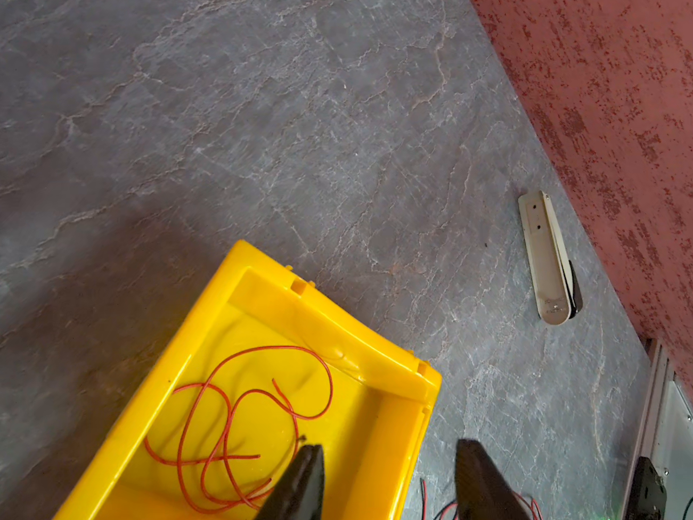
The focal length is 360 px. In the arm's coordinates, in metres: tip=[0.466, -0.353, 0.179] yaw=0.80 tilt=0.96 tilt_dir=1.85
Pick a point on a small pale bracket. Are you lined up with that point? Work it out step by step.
Small pale bracket: pixel (545, 259)
Going straight down, the gripper lands at: (237, 418)
Error right in the picture: about 0.338 m
Error up in the picture: about 0.153 m
Picture right, in the arm's axes = (cos(yaw), sin(yaw)) = (cos(0.80), sin(0.80)) = (0.697, 0.717)
Picture up, in the arm's axes = (-sin(yaw), cos(yaw)) = (-0.717, 0.697)
Move = error right * picture right + error up * picture up = 0.338 * (0.697, 0.717) + 0.153 * (-0.717, 0.697) = (0.126, 0.349) m
Goal = tip + move = (0.466, -0.353) + (0.126, 0.349) = (0.592, -0.004) m
Distance to move = sqrt(0.126^2 + 0.349^2) = 0.371 m
Lined up (within 0.02 m)? 0.371 >= 0.02, so no
